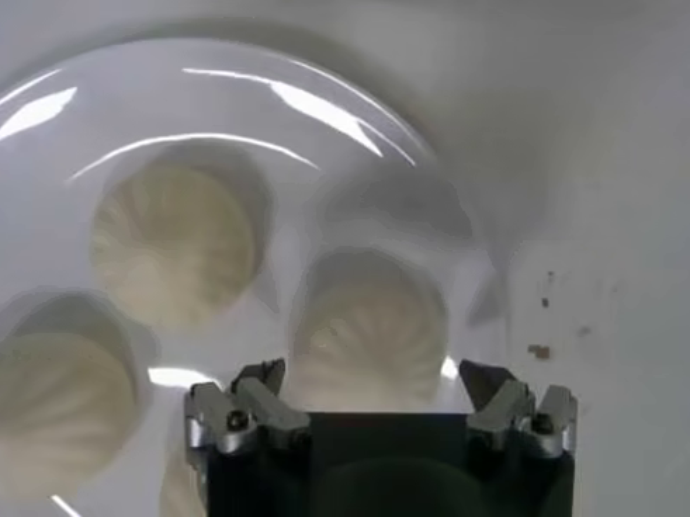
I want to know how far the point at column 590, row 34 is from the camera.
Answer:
~27.0 centimetres
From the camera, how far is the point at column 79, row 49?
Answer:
~24.3 centimetres
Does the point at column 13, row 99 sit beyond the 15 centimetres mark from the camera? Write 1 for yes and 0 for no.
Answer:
1
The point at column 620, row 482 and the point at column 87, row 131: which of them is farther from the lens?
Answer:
the point at column 620, row 482
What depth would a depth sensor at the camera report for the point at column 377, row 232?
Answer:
~25.4 centimetres
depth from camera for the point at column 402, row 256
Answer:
~25.6 centimetres
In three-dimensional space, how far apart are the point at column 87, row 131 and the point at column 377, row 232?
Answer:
~15.5 centimetres
